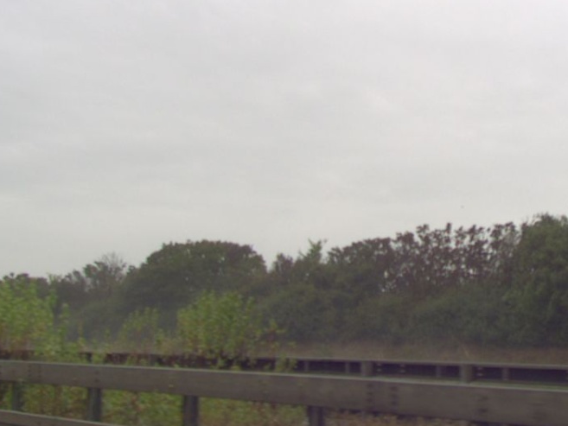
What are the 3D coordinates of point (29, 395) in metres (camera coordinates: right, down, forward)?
(-2.32, 1.65, 8.13)

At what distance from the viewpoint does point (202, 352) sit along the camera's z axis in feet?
34.6

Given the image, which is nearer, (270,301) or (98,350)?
(98,350)

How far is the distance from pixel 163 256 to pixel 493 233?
2056 cm

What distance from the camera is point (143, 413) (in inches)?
314

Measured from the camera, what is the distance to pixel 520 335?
31.6m

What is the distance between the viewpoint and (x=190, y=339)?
1145 centimetres

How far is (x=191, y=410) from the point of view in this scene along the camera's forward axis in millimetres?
8057

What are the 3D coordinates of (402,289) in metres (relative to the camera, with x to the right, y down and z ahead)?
(5.56, 3.47, 39.81)

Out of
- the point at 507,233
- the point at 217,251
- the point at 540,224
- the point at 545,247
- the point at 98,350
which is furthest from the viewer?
the point at 217,251

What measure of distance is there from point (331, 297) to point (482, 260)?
7541 mm

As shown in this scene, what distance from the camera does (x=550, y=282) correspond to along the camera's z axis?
101ft

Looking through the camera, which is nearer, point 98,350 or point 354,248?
point 98,350

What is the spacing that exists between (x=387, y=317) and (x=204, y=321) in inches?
1067

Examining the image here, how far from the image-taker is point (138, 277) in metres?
53.4

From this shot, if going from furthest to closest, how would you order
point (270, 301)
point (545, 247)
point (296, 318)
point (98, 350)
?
point (270, 301)
point (296, 318)
point (545, 247)
point (98, 350)

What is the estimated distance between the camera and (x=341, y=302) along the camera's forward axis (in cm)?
3998

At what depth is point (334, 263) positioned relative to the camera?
42.4 meters

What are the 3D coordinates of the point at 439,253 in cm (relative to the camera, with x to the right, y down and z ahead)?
(744, 185, 4054)

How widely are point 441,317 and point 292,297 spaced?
9.65 metres

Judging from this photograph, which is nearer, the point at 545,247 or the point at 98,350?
the point at 98,350

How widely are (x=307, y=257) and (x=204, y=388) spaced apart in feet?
120

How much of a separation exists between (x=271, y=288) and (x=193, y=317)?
117ft
